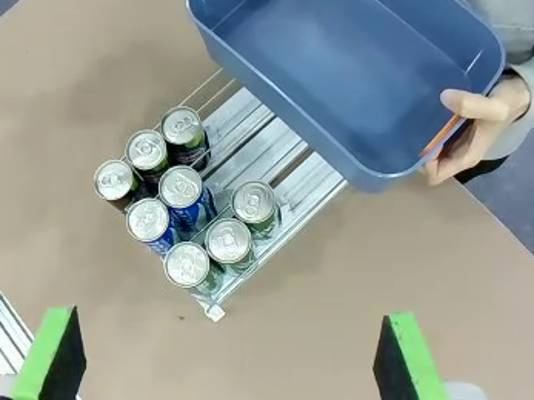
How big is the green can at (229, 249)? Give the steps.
Actual span ≈ 5.9 cm
Edges: (224, 218), (233, 270)
Span in pixels = sqrt((233 - 224)^2 + (270 - 218)^2) = 53 px
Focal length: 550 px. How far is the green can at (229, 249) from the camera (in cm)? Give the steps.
Distance from the camera = focal length * actual span / span in pixels = 550 * 5.9 / 53 = 61.2 cm
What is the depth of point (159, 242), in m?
0.648
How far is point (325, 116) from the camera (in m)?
0.564
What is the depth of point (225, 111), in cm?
81.4
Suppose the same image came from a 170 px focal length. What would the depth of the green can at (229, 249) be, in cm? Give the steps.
Distance from the camera = focal length * actual span / span in pixels = 170 * 5.9 / 53 = 18.9 cm
